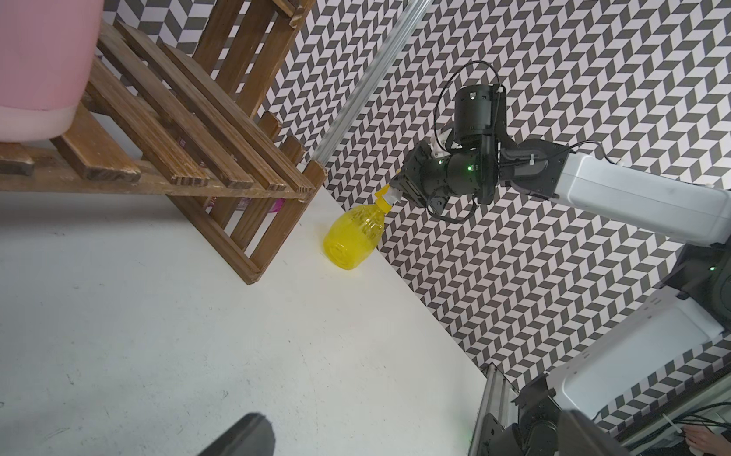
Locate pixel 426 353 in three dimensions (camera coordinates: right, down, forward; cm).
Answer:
(11.8, 22.5, 53.4)

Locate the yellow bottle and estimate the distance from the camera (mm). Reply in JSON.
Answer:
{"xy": [351, 239], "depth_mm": 528}

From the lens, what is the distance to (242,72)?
349 mm

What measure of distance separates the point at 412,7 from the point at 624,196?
65.8 cm

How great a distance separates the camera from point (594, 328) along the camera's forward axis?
0.583m

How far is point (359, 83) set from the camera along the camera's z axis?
2.602ft

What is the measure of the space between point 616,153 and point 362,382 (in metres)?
0.650

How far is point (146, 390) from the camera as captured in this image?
0.231 metres

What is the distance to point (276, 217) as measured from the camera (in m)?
0.354

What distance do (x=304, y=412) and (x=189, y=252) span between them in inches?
8.63

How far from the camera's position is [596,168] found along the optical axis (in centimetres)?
32.3

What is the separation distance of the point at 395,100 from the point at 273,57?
511 mm

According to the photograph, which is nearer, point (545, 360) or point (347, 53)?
point (545, 360)

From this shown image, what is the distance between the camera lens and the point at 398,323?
1.807 ft

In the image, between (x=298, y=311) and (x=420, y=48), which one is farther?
(x=420, y=48)

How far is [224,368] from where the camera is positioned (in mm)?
280

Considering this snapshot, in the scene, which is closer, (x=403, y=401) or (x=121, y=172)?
(x=121, y=172)

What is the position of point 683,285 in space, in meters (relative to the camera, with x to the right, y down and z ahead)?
(0.345, 0.058, 0.285)
